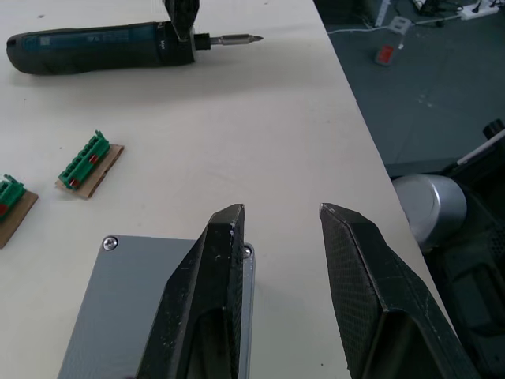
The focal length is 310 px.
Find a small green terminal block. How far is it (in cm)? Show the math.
Location: (76, 173)
Endpoints: (65, 185), (104, 138)
Span in the image = √((104 - 65)² + (185 - 138)²) = 61 px
Physical span ≈ 4.5 cm
Distance from the camera = focal length × physical span / span in the image = 310 × 4.5 / 61 = 22.9 cm
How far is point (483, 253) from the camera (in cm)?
28.7
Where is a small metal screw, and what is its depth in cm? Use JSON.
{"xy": [109, 244], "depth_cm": 15.2}
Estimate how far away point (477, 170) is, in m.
0.33
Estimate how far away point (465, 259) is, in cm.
30.3
